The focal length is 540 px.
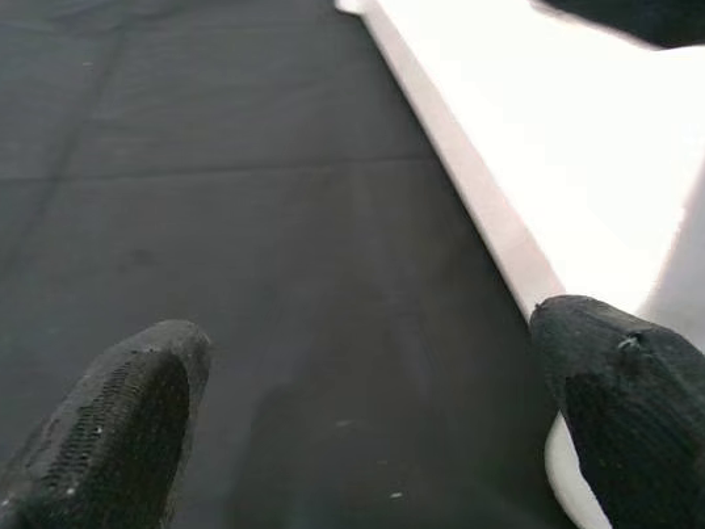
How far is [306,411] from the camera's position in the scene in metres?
0.181

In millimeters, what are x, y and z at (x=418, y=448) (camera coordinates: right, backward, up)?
(21, -171, -59)

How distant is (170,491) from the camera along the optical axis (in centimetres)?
8.0

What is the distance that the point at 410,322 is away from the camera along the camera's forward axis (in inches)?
8.31

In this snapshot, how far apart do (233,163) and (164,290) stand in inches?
3.92

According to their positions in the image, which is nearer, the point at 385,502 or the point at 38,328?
the point at 385,502

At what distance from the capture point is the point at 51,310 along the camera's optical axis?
0.718 ft

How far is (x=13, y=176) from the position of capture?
0.985 ft

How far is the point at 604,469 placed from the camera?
77 mm

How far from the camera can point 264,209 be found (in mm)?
266

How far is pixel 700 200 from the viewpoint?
3.58 inches

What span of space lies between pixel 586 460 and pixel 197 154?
0.896ft

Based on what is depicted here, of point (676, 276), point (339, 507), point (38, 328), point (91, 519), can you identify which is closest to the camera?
point (91, 519)

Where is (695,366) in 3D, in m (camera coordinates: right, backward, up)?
(0.043, -0.068, -0.013)

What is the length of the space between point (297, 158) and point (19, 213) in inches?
5.90

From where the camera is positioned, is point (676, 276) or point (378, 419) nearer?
point (676, 276)

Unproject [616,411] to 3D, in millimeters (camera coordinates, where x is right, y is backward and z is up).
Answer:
(36, -74, -20)

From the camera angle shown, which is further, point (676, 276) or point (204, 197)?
point (204, 197)

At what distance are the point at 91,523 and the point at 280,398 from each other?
0.418 feet

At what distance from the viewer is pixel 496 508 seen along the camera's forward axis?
0.506ft

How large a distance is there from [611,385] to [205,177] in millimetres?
251

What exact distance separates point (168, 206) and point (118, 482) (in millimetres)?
221

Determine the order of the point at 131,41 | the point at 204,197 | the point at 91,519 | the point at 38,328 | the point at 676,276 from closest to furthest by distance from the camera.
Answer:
the point at 91,519
the point at 676,276
the point at 38,328
the point at 204,197
the point at 131,41
